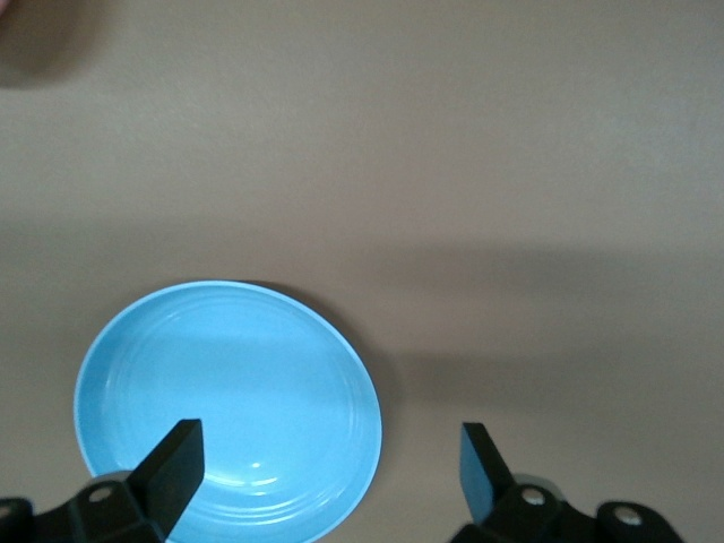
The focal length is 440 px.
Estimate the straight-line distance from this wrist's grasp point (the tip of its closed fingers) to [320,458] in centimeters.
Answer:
15.8

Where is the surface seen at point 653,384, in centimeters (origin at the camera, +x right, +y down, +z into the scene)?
(19.6, 7.5, 29.5)

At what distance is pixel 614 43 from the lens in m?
0.251

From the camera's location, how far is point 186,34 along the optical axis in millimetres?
253

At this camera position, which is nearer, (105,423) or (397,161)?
(397,161)

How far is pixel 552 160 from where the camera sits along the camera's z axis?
0.265m

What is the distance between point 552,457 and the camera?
307 millimetres

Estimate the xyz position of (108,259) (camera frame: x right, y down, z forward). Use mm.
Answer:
(-167, -9, 282)

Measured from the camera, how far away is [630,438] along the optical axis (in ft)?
0.996

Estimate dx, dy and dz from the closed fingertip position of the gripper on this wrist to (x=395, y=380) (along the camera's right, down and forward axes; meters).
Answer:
(0.031, 0.013, 0.133)

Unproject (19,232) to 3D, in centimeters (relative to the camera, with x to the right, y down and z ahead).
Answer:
(-22.2, -2.6, 27.9)

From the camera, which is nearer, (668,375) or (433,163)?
(433,163)

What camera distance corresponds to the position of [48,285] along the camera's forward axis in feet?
0.939

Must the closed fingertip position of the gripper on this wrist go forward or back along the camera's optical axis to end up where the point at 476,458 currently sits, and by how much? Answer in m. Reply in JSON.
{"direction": "back", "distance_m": 0.039}

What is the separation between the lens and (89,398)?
0.286 metres

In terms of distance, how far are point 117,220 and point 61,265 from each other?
5.0cm

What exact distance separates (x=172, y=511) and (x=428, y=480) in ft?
0.744

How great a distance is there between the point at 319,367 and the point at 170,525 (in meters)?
0.169

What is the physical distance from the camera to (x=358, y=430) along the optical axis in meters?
0.293

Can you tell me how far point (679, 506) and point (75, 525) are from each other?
0.381 m

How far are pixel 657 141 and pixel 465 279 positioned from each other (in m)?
0.142

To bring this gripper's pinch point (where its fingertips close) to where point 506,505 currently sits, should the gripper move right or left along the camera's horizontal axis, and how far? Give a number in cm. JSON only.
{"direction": "right", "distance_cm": 4.4}

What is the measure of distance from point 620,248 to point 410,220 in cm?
13.5

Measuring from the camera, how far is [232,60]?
0.256 m

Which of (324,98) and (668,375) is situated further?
(668,375)
